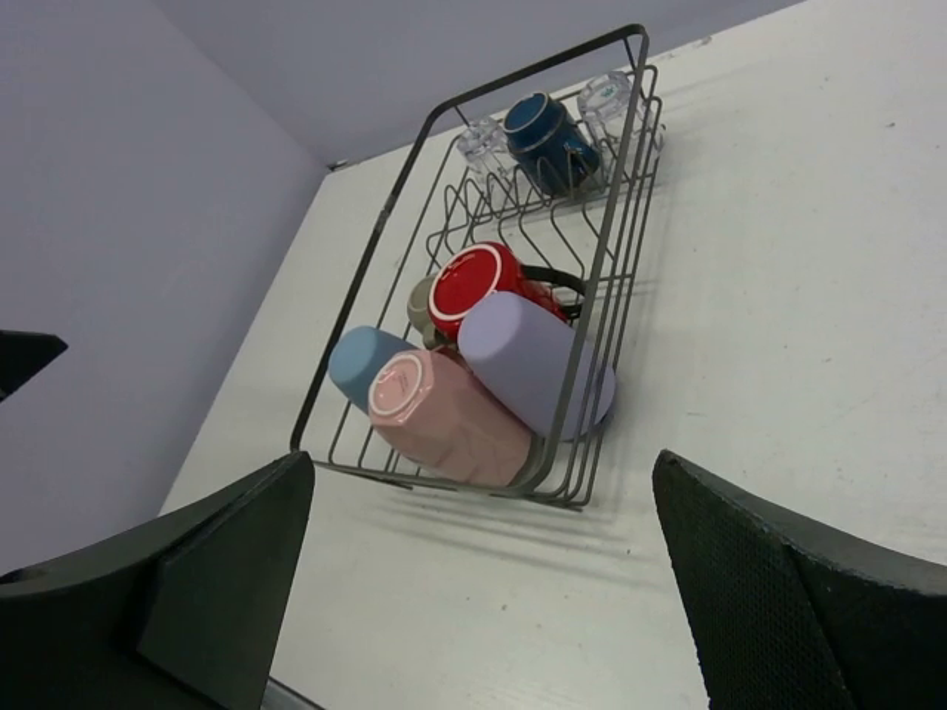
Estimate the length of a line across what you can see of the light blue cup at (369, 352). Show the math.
Physical size ≈ 5.6 cm
Edge pixels: (342, 390), (385, 332)
Size in the image = √((385 − 342)² + (390 − 332)²) = 72 px
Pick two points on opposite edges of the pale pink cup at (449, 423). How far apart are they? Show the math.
Physical size ≈ 12.4 cm
Edge pixels: (379, 373), (517, 471)
Size in the image = √((517 − 379)² + (471 − 373)²) = 169 px
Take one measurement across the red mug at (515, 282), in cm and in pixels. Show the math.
Physical size ≈ 10.8 cm
Edge pixels: (429, 298), (566, 273)
Size in the image = √((566 − 429)² + (298 − 273)²) = 139 px
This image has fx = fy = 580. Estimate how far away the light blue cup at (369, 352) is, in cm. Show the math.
Depth = focal length × physical size ÷ size in the image = 580 × 5.6 ÷ 72 = 45.1 cm
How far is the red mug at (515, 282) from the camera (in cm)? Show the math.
Depth = focal length × physical size ÷ size in the image = 580 × 10.8 ÷ 139 = 45.1 cm
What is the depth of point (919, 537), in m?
0.30
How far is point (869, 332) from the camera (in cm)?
36.1
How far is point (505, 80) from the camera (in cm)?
58.1
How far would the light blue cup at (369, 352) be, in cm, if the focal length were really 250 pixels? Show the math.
Depth = focal length × physical size ÷ size in the image = 250 × 5.6 ÷ 72 = 19.4 cm
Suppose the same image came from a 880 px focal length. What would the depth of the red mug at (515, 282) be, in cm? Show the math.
Depth = focal length × physical size ÷ size in the image = 880 × 10.8 ÷ 139 = 68.4 cm
